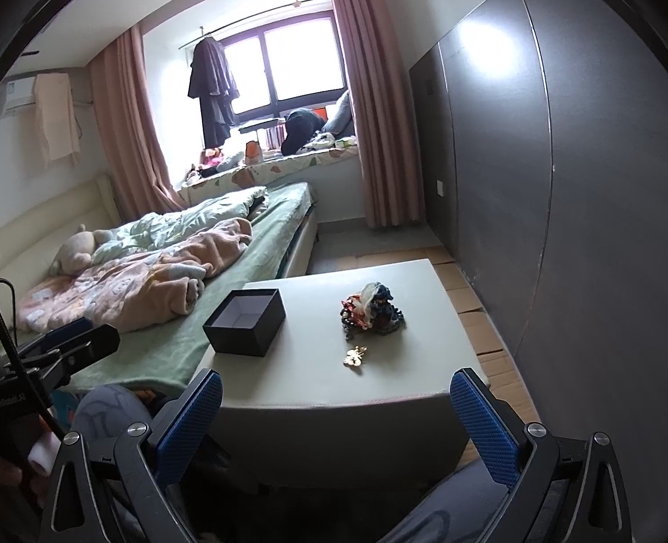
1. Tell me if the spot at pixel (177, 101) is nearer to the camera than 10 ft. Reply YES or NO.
YES
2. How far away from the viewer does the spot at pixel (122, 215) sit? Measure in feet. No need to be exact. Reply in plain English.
The spot at pixel (122, 215) lies at roughly 7 ft from the camera.
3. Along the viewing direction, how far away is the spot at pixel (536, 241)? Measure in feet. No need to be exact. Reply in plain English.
The distance from the camera to the spot at pixel (536, 241) is 2 ft.
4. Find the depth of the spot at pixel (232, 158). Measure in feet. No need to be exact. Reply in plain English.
In this image, the depth of the spot at pixel (232, 158) is roughly 8 ft.
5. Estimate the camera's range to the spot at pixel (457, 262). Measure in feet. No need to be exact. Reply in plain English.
The spot at pixel (457, 262) appears at a camera distance of 4 ft.
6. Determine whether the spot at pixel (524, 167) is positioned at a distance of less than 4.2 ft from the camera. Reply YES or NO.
YES
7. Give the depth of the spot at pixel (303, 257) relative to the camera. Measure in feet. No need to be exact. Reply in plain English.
Measured from the camera, the spot at pixel (303, 257) is 4 ft away.
